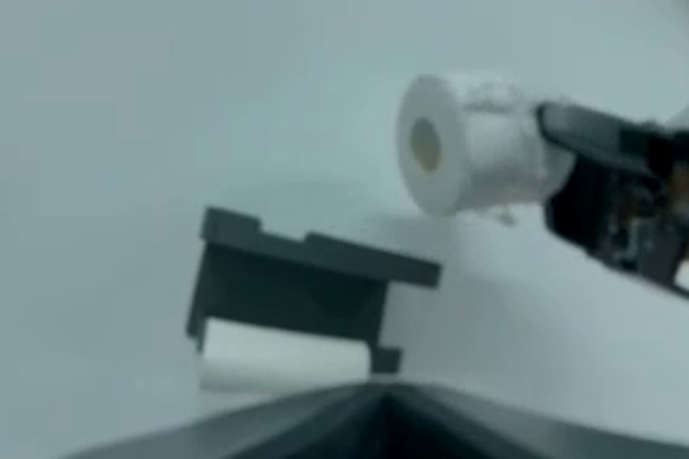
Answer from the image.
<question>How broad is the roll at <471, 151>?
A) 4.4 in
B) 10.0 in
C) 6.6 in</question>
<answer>A) 4.4 in</answer>
